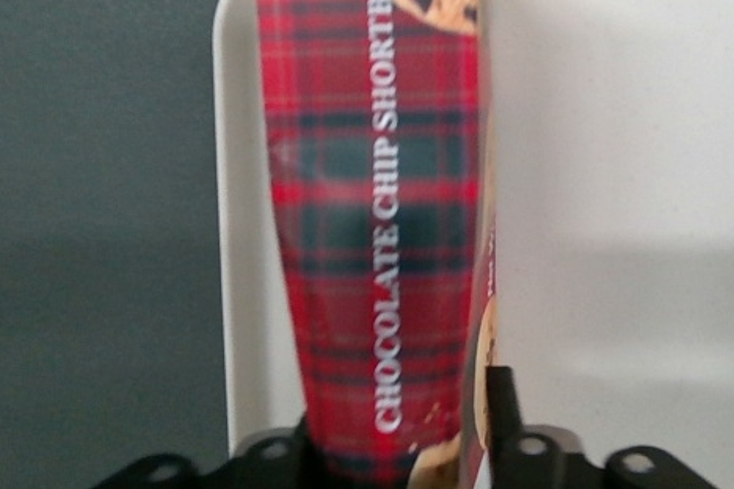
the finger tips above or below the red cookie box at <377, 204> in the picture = below
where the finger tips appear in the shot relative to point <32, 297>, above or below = below
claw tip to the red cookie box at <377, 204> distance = 3.3 in
